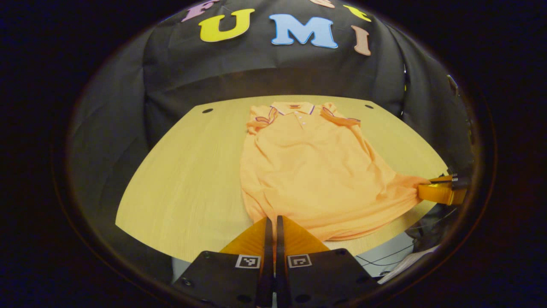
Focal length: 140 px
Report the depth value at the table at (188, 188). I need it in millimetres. 258 mm
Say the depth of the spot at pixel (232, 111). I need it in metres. 0.576 m
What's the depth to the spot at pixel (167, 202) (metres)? 0.225 m
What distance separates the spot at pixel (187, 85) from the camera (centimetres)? 62.2 cm
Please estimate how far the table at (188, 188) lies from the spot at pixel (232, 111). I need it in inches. 17.7 in
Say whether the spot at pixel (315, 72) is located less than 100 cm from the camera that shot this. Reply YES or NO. YES
